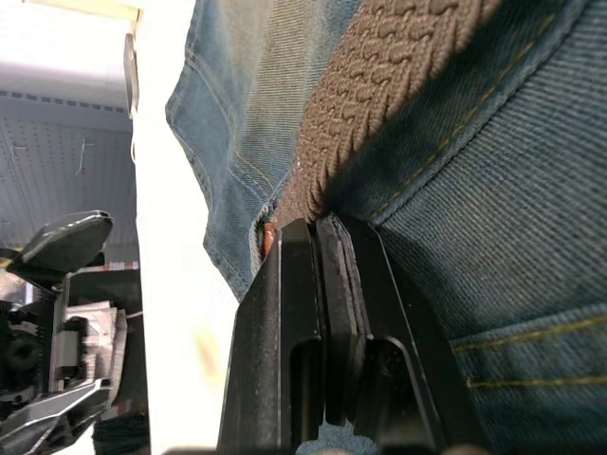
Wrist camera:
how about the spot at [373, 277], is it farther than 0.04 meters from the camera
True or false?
True
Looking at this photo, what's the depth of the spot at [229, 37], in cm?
It's about 19.9 centimeters away.
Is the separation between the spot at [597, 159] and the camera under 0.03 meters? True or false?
False
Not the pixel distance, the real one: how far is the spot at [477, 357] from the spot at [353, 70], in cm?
~6.4 centimeters
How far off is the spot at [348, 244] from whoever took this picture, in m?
About 0.076 meters from the camera.
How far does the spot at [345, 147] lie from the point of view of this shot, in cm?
It's roughly 8.0 centimeters from the lens.
